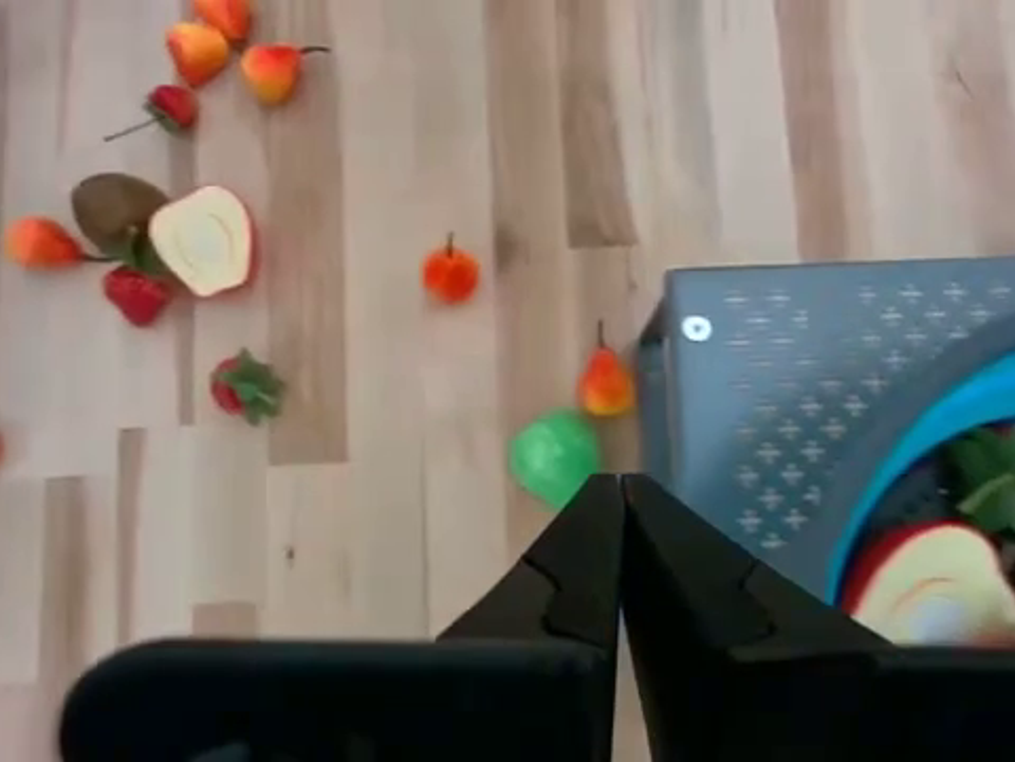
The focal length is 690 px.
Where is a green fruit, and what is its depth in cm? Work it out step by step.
Pixel: (550, 451)
Edge pixels: (523, 487), (587, 423)
Span in the image = √((587 − 523)² + (487 − 423)²) = 91 px
Physical span ≈ 4.9 cm
Depth = focal length × physical span ÷ span in the image = 690 × 4.9 ÷ 91 = 37.2 cm
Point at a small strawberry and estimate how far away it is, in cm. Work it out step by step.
Pixel: (246, 384)
Edge pixels: (220, 363), (274, 416)
Span in the image = √((274 − 220)² + (416 − 363)²) = 76 px
Physical span ≈ 4.1 cm
Depth = focal length × physical span ÷ span in the image = 690 × 4.1 ÷ 76 = 37.2 cm
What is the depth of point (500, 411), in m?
0.39
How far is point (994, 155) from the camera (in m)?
0.40
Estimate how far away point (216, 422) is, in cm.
39.2
